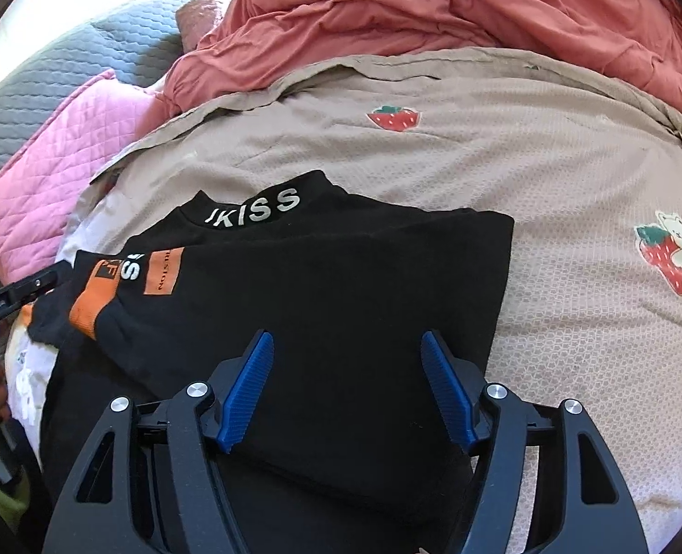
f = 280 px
lens-to-spot at pixel (424, 192) distance: 0.201 m
estimated depth of the spot at pixel (211, 316): 0.178 m
the spot at pixel (386, 295) range from camera: 0.152 m
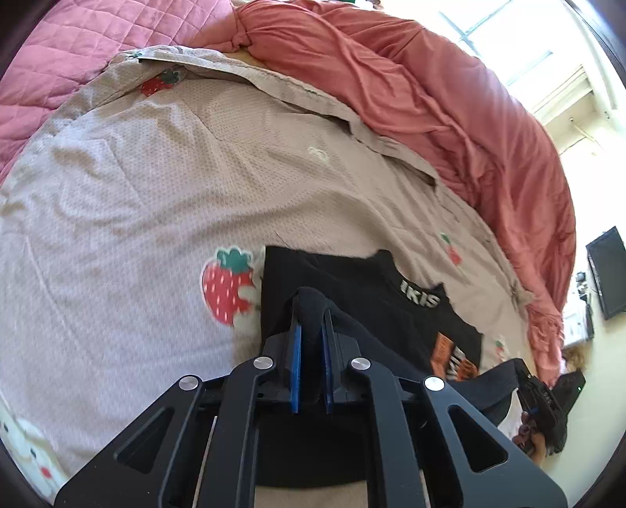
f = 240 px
lens-to-spot at pixel (218, 301) distance: 0.186 m
estimated depth of the spot at pixel (276, 267): 0.200 m
the spot at pixel (154, 119) range from camera: 0.197 m
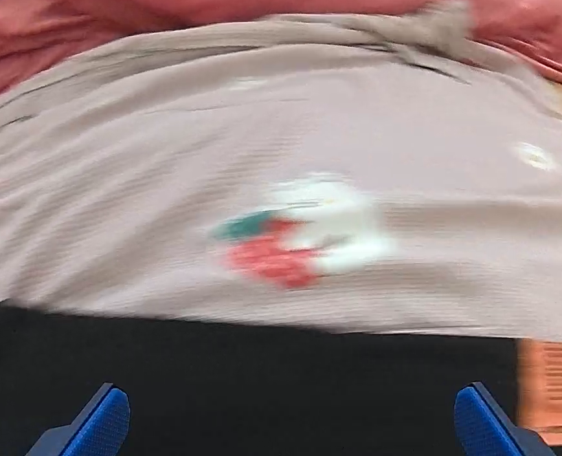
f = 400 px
lens-to-spot at pixel (197, 13) distance: 0.398 m
estimated depth of the spot at pixel (94, 361): 0.180 m
the spot at pixel (105, 347) range from camera: 0.187 m
